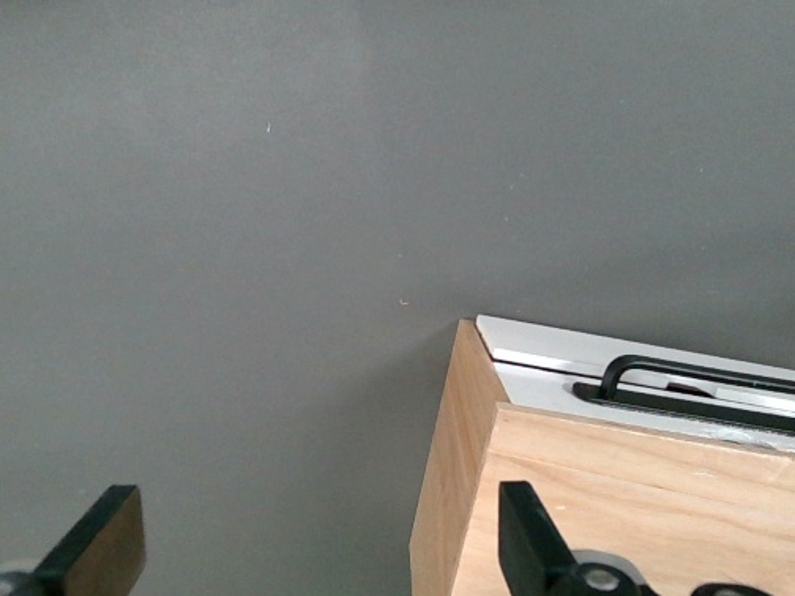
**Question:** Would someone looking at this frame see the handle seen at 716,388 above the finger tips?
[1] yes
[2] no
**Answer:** 1

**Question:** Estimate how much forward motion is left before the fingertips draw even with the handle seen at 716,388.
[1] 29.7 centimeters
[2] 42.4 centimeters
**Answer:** 1

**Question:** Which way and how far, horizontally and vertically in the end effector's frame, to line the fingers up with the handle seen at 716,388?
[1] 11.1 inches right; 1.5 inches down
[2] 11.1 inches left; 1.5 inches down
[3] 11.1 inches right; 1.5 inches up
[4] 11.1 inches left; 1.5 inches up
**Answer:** 1

